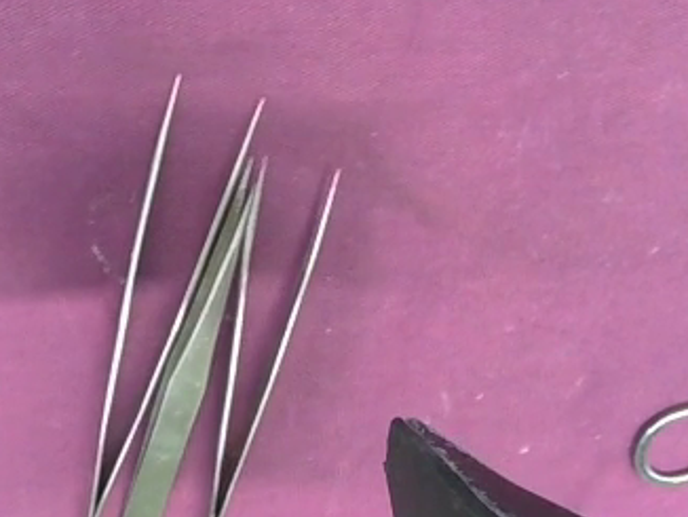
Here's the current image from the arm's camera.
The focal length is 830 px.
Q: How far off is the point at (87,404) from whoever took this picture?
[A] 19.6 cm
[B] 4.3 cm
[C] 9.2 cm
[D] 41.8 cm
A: A
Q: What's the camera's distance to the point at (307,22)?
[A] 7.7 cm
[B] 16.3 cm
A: B
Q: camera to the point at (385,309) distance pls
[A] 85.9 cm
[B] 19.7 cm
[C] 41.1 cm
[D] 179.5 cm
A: B
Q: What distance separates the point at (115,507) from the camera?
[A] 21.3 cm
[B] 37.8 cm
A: A
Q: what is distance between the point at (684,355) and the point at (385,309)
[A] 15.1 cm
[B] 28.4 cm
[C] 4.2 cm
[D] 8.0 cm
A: D
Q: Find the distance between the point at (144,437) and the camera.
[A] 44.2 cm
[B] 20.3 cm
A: B
